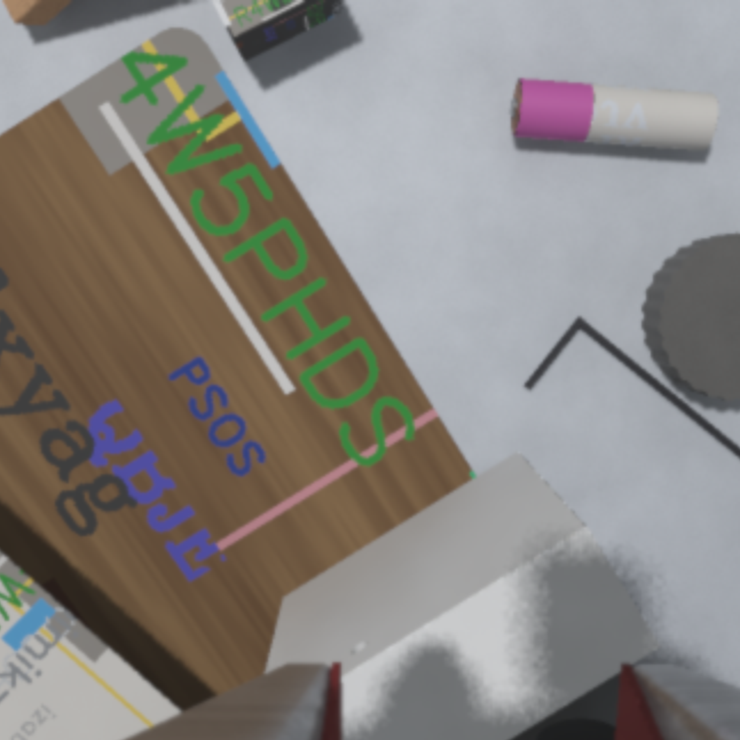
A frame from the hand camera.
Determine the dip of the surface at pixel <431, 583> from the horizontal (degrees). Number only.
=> 90
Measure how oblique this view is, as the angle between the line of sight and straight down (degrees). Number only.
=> 6
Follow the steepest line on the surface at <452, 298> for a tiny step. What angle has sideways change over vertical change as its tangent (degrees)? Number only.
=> 90
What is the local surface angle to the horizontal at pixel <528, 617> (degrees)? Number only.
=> 0
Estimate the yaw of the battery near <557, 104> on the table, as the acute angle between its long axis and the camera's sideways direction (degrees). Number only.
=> 3
